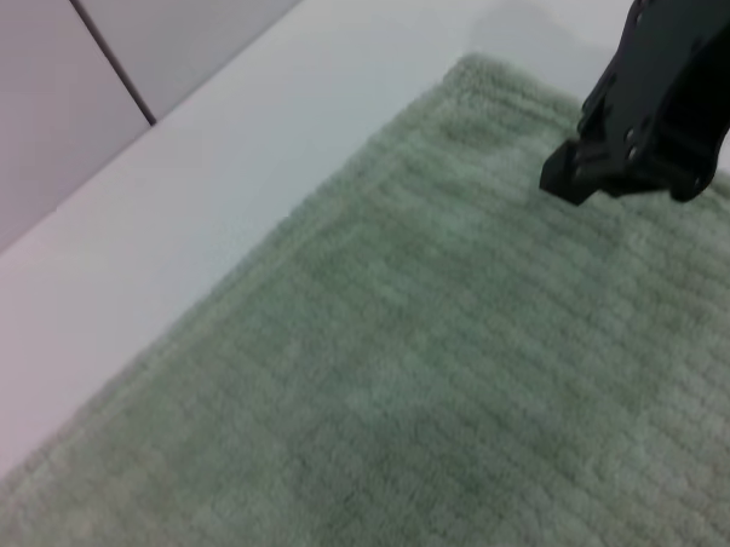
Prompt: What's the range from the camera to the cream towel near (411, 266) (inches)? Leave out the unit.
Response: No cream towel in this image.

